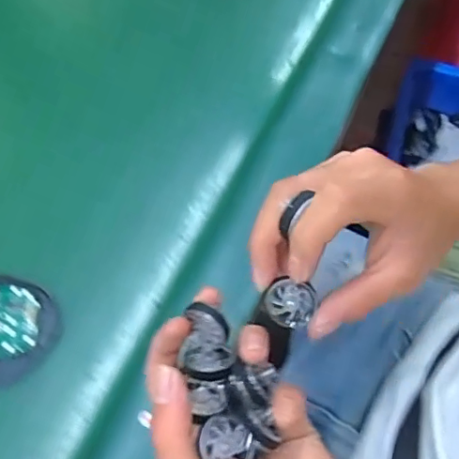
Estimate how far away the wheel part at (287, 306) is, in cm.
27.8
